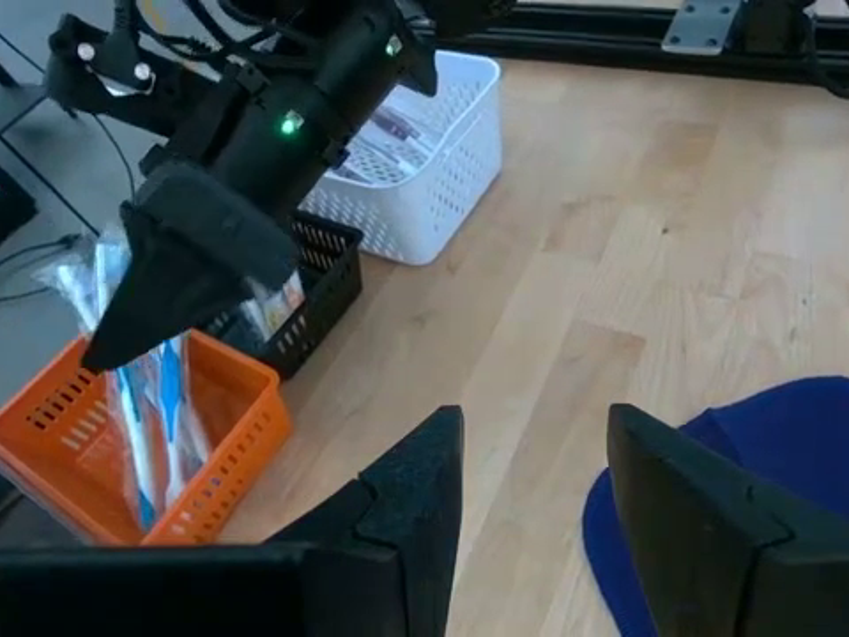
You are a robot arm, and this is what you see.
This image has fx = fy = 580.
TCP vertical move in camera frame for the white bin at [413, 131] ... up
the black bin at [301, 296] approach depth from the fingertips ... 0.26 metres
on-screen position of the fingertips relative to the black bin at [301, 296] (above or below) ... below
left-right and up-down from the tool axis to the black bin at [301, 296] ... left 0.13 metres, then down 0.05 metres
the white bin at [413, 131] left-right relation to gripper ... left
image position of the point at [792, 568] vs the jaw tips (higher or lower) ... lower
